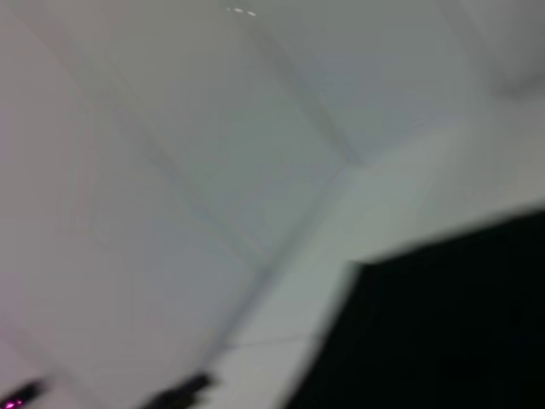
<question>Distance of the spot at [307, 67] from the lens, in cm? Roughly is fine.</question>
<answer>101</answer>
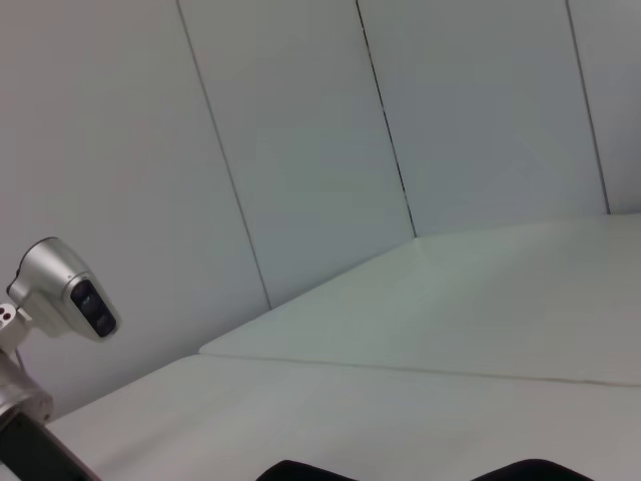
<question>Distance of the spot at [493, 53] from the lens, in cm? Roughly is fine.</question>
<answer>105</answer>
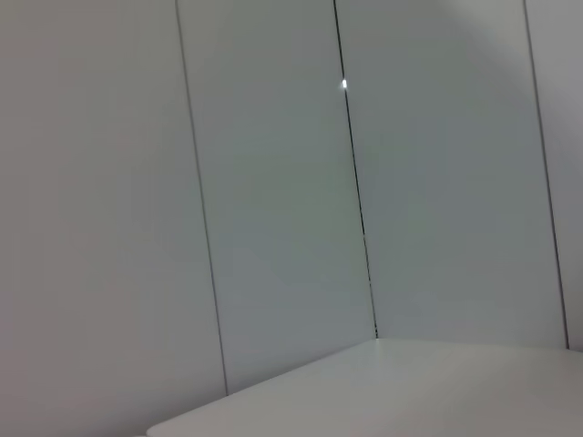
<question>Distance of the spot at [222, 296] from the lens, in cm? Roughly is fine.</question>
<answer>96</answer>
